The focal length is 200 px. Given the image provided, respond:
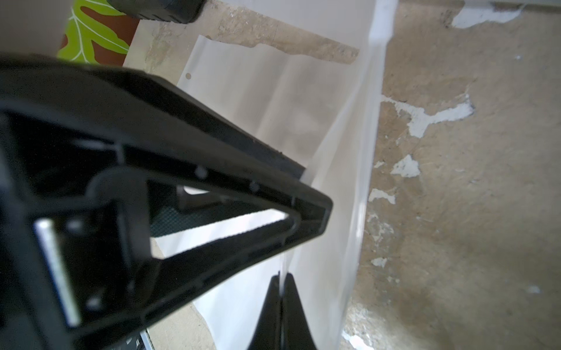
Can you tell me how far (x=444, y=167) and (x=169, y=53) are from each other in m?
0.388

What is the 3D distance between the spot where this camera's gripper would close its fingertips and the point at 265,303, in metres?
0.023

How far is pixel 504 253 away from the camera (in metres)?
0.099

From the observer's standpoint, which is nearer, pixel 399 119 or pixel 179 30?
pixel 399 119

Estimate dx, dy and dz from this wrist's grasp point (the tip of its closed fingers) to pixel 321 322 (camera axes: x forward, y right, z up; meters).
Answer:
(0.042, 0.029, -0.046)

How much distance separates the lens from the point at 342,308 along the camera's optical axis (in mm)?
132

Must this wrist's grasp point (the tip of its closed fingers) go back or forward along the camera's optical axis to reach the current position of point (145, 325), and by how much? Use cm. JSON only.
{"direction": "back", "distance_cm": 4.2}

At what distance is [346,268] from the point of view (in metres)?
0.135

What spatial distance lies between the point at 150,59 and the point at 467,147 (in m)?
0.457

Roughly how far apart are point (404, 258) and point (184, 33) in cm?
38.7

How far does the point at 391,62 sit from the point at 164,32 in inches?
15.07

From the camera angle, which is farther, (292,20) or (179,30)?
(179,30)

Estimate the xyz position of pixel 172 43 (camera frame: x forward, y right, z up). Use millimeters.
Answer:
(322, -175, 201)

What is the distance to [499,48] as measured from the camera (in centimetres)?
11.2

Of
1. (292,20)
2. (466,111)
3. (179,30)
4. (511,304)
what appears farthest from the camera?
(179,30)

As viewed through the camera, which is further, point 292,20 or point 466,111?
point 292,20

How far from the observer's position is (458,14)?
125 millimetres

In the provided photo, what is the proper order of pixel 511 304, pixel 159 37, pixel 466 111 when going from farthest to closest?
pixel 159 37 → pixel 466 111 → pixel 511 304

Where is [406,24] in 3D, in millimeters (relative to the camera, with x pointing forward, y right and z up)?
(140, 91, 100)

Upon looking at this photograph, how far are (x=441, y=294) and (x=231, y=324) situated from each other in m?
0.161

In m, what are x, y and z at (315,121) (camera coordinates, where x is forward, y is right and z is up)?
(0.164, 0.030, 0.041)

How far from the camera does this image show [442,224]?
0.113m

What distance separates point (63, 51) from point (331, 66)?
548mm

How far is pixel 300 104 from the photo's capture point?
6.87 inches

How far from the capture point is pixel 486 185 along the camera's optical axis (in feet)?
0.348

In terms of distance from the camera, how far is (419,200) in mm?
120

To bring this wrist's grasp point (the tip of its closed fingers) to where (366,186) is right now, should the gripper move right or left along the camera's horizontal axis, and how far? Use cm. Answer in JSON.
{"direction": "right", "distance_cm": 6.0}
